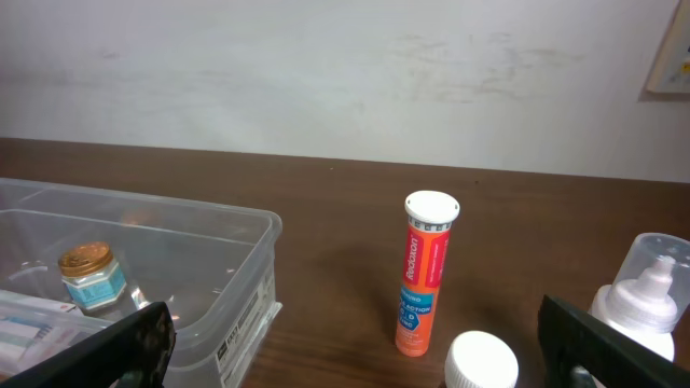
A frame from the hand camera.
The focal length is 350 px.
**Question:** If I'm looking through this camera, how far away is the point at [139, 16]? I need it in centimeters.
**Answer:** 56.5 cm

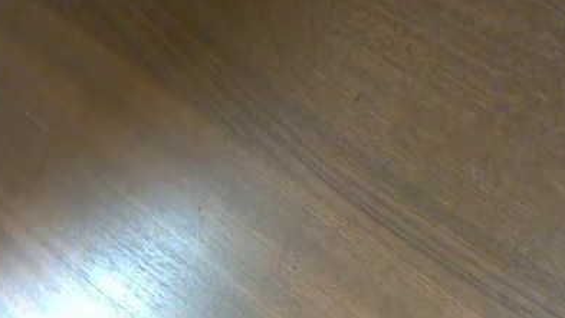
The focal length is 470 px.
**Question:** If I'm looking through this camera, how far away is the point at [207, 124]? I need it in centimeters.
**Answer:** 36.5 cm

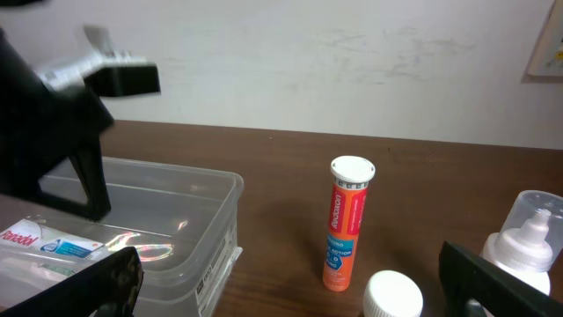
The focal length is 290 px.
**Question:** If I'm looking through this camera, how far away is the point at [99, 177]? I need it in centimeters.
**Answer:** 21.3 cm

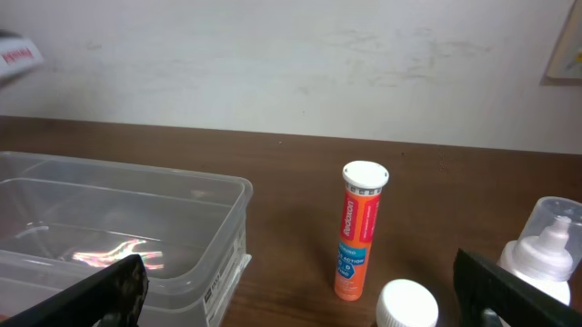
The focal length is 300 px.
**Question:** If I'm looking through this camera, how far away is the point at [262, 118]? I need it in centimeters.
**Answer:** 61.8 cm

